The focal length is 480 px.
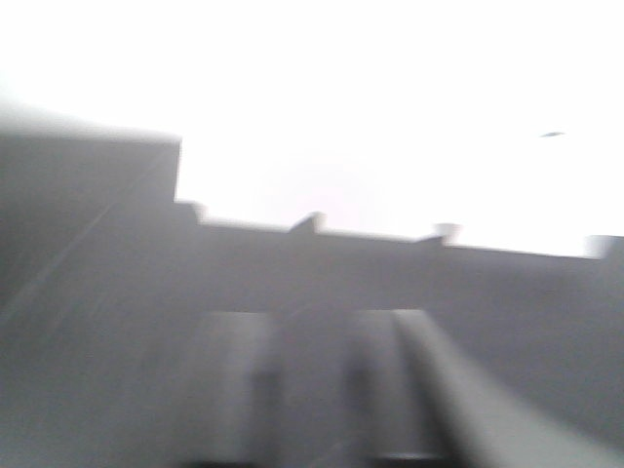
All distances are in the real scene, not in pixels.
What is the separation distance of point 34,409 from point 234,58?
50.8 centimetres

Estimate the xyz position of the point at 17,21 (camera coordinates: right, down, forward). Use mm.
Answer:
(-402, -269, 657)

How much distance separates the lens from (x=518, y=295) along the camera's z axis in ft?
1.31

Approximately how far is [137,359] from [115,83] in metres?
0.49

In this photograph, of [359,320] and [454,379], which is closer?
[454,379]

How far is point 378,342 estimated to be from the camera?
0.11 metres

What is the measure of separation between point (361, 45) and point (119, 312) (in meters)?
0.46

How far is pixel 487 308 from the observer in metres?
0.39

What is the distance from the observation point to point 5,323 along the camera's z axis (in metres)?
0.37

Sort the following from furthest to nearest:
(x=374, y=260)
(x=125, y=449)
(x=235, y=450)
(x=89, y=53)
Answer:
(x=89, y=53), (x=374, y=260), (x=125, y=449), (x=235, y=450)

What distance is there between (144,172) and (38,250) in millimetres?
206

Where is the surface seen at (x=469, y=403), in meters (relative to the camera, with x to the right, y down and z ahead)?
(0.027, 0.031, 0.082)

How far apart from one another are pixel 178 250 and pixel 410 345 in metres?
0.37

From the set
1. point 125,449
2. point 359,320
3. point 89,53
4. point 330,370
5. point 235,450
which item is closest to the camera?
point 235,450

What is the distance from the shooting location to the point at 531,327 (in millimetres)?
382

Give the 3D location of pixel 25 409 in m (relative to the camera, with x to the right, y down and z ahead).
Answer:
(-0.178, 0.118, 0.300)

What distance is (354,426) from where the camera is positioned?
0.31 m

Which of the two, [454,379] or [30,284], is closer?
[454,379]

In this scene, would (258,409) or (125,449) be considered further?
(125,449)

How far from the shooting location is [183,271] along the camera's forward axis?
1.380 feet

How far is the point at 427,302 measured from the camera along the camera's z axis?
1.286 ft

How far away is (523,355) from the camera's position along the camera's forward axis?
0.37m

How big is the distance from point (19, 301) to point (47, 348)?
6.5cm
